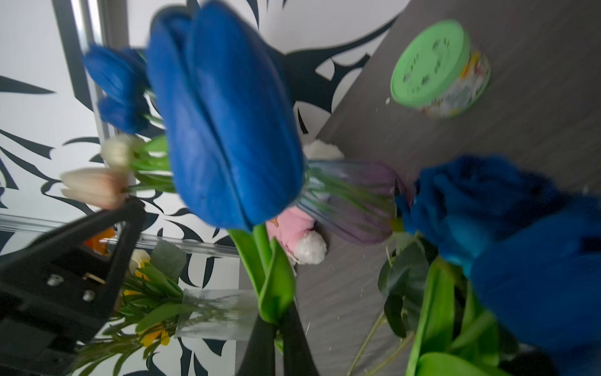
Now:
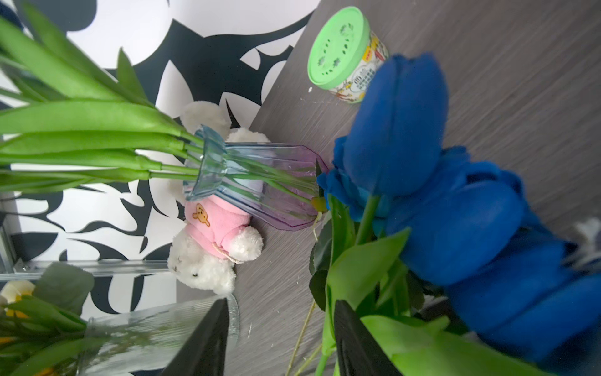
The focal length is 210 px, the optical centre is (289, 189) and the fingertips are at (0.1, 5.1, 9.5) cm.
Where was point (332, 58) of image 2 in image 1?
[420, 74]
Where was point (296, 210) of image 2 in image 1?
[368, 225]
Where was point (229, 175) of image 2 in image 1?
[310, 189]
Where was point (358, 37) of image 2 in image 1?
[455, 56]
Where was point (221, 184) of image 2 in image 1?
[302, 197]
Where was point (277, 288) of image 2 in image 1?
[338, 295]
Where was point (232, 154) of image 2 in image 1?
[315, 171]
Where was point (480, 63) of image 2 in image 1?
out of view
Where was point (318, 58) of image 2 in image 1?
[404, 74]
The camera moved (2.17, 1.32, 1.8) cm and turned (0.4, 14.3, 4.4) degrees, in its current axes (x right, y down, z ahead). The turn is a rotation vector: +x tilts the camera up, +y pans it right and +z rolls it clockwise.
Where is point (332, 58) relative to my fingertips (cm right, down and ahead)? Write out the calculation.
Match in image 1: (420, 74)
Lens distortion: small
Without the rotation = (420, 74) rotated by (-0.4, -14.3, -4.4) degrees = (348, 81)
Disparity in y = 81 - 58 = 23 px
Pixels from centre = 81 - 189 = -108 px
Depth = (focal length × move down - pixels from centre × move ahead) / disparity = (210 × 1.32 - (-108) × 1.8) / 23 = (277.2 - (-194.4)) / 23 = 471.6 / 23 = 20.5 cm
Right of the camera ≈ 4.2 cm
Down from the camera ≈ -11.9 cm
From the fingertips = (right, down, depth) - fingertips = (4.2, -11.9, 20.5) - (0.1, 5.1, 9.5) = (4.1, -17.0, 11.0) cm
Would the fingertips close on that exact spot? no
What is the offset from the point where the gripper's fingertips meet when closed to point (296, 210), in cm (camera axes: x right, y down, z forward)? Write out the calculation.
Match in image 1: (368, 225)
Lens distortion: small
Without the rotation = (368, 225) rotated by (-0.4, -14.3, -4.4) degrees = (315, 220)
Disparity in x = 315 - 296 = 19 px
Pixels from centre = 315 - 289 = 26 px
Depth = (focal length × move right - pixels from centre × move ahead) / disparity = (210 × 2.17 - 26 × 1.8) / 19 = (455.7 - 46.8) / 19 = 408.9 / 19 = 21.5 cm
Right of the camera ≈ 0.7 cm
Down from the camera ≈ 2.0 cm
From the fingertips = (right, down, depth) - fingertips = (0.7, 2.0, 21.5) - (0.1, 5.1, 9.5) = (0.6, -3.1, 12.0) cm
Would the fingertips close on that exact spot? no
